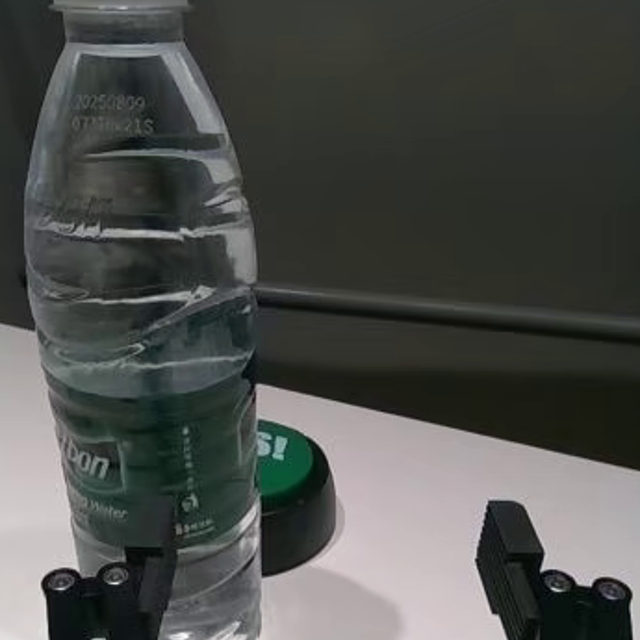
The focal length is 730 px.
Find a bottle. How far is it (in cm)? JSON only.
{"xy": [138, 221], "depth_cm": 17.4}
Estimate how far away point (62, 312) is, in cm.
18.4
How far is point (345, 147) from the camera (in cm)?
78.5
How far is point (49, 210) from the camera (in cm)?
17.5
